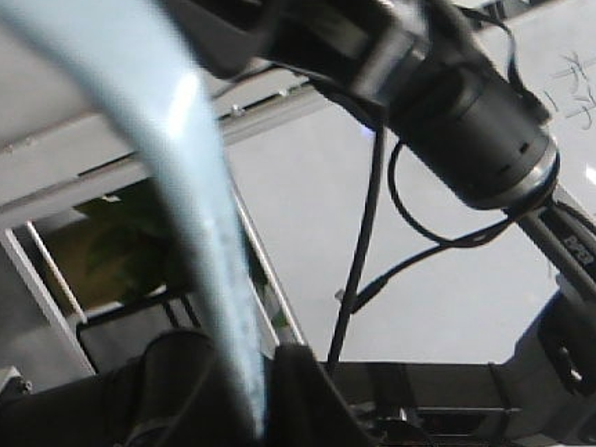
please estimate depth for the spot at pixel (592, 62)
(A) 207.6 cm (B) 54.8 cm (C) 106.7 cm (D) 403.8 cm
(C) 106.7 cm
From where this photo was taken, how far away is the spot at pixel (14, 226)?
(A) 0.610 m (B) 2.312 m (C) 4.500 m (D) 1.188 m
(D) 1.188 m
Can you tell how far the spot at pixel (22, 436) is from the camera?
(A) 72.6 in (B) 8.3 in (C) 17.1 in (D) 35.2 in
(C) 17.1 in
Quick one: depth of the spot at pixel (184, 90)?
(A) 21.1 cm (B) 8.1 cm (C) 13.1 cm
(B) 8.1 cm
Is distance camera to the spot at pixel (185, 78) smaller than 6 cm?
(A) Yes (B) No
(B) No
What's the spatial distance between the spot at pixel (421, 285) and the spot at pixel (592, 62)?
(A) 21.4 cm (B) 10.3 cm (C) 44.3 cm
(C) 44.3 cm
